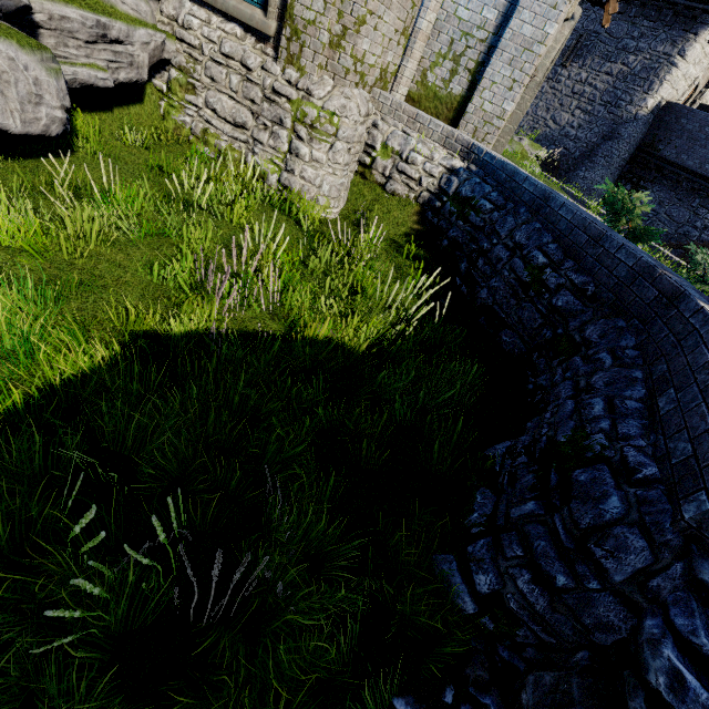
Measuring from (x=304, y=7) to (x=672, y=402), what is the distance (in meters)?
8.78

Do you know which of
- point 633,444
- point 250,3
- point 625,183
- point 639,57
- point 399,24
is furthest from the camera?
point 625,183

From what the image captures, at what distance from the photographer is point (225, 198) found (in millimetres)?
7090

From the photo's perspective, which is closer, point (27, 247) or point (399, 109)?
point (27, 247)

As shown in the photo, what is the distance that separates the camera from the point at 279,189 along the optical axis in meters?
8.34

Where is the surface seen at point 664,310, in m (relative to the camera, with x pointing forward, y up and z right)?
(4.19, 0.52, 3.66)

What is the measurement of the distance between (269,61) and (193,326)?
263 inches

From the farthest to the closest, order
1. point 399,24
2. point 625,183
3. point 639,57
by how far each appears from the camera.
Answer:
1. point 625,183
2. point 639,57
3. point 399,24

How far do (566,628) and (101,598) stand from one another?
333 cm

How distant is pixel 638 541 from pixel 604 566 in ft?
0.94

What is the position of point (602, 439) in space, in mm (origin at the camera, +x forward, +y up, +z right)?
(3021, -722, 2110)

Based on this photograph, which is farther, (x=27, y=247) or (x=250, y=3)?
(x=250, y=3)

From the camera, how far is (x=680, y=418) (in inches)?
115

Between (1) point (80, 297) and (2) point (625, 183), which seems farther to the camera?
(2) point (625, 183)

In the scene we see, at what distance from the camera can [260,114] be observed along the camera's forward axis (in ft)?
25.8

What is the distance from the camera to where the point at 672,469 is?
2.62 metres

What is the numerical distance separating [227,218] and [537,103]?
96.4 ft

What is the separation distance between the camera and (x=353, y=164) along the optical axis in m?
8.57

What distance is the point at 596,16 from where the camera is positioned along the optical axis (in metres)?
22.6

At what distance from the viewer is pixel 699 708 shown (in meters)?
1.93

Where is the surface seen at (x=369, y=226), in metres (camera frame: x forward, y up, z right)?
(8.49, 3.07, 0.36)

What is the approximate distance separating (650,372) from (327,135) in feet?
23.8

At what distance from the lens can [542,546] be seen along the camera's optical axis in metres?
2.66
